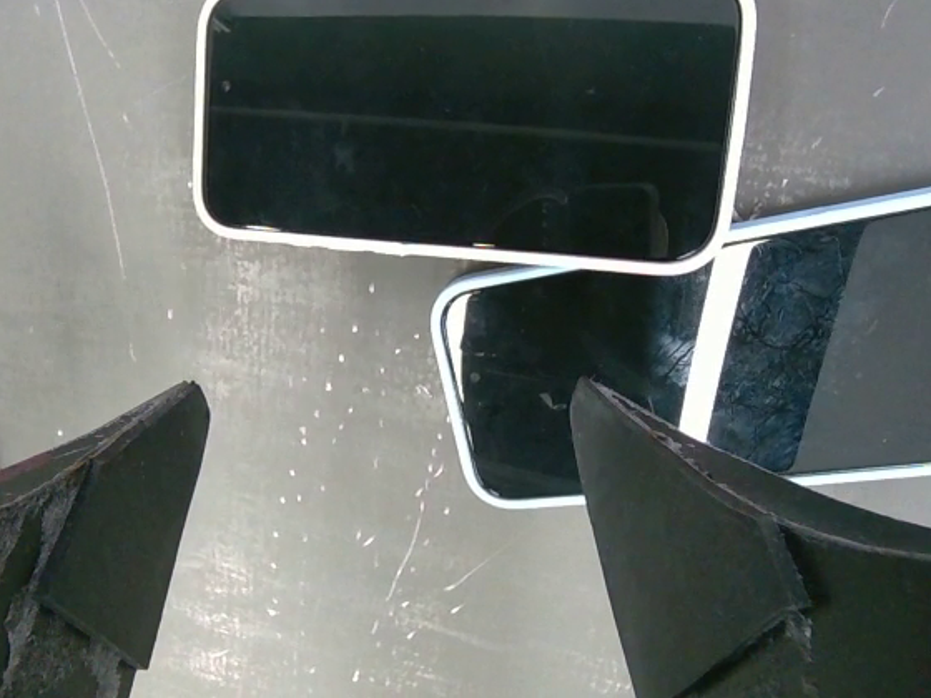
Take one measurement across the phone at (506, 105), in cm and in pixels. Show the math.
Physical size: about 15.0 cm
Edge pixels: (196, 82), (743, 124)
Size in pixels = sqrt((743 - 196)^2 + (124 - 82)^2) = 549 px
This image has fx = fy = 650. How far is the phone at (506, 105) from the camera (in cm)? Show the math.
Distance = focal length * physical size / size in pixels = 650 * 15.0 / 549 = 17.8 cm
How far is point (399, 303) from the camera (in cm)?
21.1
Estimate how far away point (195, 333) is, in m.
0.23
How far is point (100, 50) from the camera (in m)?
0.21
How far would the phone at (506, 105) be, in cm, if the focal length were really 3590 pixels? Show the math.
Distance = focal length * physical size / size in pixels = 3590 * 15.0 / 549 = 98.1 cm
